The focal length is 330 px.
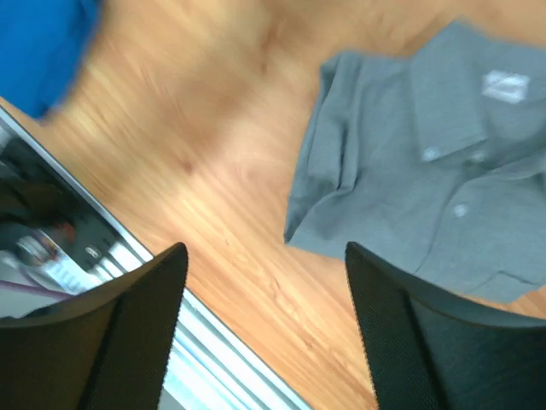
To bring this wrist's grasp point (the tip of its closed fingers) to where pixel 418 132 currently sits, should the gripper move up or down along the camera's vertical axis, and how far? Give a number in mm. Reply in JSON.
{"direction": "up", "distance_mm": 82}

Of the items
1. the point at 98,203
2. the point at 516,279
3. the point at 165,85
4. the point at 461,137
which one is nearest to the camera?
the point at 461,137

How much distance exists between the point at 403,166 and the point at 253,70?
0.19m

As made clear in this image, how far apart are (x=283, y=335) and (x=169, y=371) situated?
16.6 centimetres

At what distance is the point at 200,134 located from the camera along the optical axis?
14.92 inches

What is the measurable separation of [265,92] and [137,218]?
21.7 cm

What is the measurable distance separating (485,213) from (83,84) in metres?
0.45

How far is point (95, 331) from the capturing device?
68mm

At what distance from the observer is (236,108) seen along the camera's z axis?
0.37m

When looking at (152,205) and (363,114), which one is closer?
(363,114)

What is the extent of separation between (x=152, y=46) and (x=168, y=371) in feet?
1.34

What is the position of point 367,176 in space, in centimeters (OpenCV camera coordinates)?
(9.6, -2.7, 32.3)

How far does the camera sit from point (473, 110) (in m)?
0.27

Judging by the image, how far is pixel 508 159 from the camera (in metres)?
0.28

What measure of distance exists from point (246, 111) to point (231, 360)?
0.31 m

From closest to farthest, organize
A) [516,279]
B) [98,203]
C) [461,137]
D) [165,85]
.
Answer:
1. [461,137]
2. [516,279]
3. [165,85]
4. [98,203]

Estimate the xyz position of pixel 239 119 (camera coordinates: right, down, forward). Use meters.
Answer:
(-0.033, -0.094, 0.369)

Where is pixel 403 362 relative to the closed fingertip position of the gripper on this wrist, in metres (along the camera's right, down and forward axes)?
(0.035, 0.019, -0.067)

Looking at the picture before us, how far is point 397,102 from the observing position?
0.30 metres

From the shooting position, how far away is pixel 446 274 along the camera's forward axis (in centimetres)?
31.2

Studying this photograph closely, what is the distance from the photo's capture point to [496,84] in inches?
10.85

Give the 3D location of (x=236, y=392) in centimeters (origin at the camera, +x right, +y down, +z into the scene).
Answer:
(-4.2, 24.5, 42.5)

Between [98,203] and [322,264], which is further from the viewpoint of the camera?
[98,203]

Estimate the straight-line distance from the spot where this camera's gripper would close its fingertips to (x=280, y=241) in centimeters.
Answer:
23.7

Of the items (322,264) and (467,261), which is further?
(322,264)

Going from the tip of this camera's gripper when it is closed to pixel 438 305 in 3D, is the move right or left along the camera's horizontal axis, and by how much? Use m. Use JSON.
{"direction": "right", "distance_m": 0.041}

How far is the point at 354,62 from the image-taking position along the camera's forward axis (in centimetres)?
30.1
